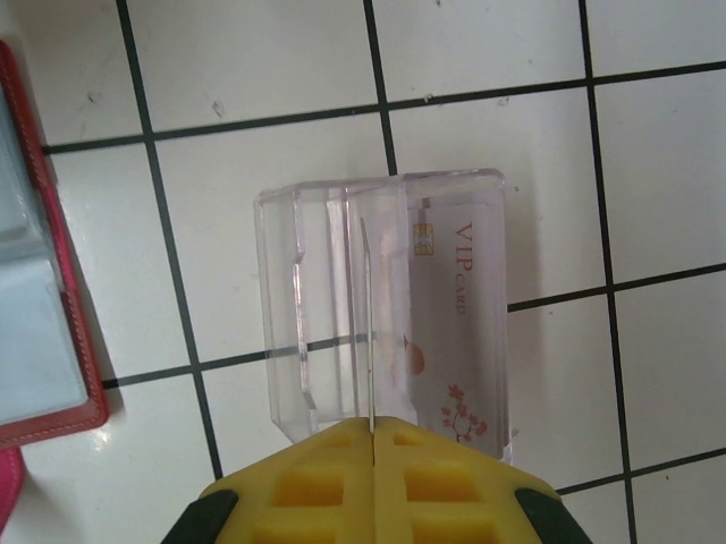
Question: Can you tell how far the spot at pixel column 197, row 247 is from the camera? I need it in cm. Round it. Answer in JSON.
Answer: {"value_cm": 19}

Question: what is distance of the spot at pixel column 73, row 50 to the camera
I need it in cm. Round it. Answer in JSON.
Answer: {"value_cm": 18}

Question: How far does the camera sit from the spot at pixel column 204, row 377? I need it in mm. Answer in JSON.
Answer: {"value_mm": 197}

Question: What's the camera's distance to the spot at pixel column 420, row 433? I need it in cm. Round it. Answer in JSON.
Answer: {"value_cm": 8}

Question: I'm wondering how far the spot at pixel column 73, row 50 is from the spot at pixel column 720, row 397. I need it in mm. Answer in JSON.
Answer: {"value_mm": 347}

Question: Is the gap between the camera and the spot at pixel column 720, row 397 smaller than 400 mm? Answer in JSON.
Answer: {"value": true}

